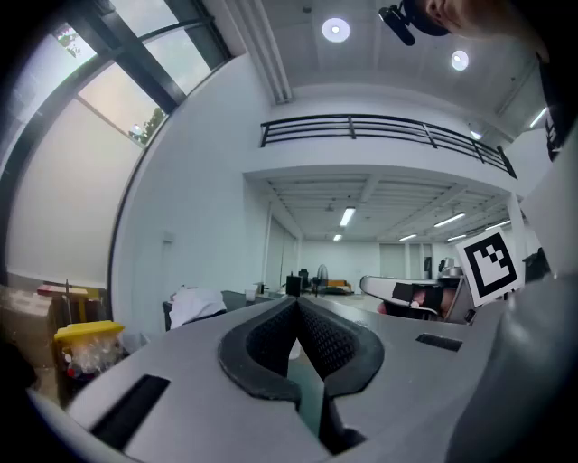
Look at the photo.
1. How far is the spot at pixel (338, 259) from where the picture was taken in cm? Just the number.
609
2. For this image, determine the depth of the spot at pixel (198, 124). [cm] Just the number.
105
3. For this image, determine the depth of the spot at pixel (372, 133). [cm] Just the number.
183
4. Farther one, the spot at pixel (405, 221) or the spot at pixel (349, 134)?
spot at pixel (405, 221)
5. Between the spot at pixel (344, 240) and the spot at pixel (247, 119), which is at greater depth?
spot at pixel (344, 240)
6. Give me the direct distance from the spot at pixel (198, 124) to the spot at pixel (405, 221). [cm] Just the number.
555
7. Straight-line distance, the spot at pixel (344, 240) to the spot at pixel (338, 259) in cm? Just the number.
94
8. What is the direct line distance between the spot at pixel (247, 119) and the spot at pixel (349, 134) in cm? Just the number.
173
